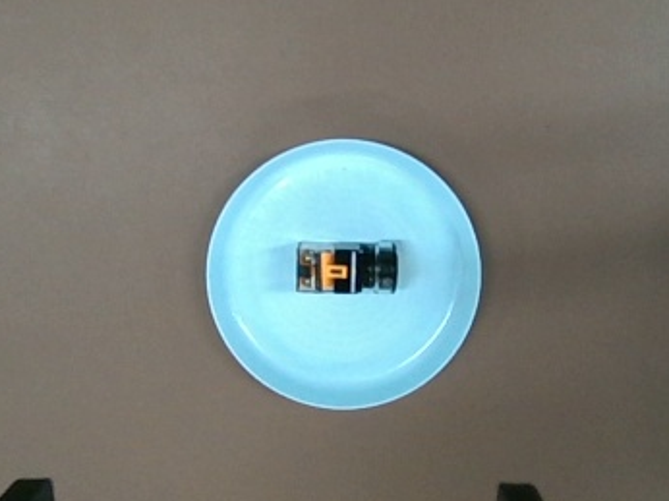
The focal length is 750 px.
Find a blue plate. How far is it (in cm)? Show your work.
Pixel: (323, 349)
Edge pixels: (207, 274), (480, 274)
Size in pixels = 480 − 207 = 273 px
Physical size ≈ 18.6 cm
Distance from the camera = focal length × physical size / size in pixels = 750 × 18.6 / 273 = 51.1 cm
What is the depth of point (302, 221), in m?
0.51
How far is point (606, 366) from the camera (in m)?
0.53
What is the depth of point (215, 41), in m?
0.51
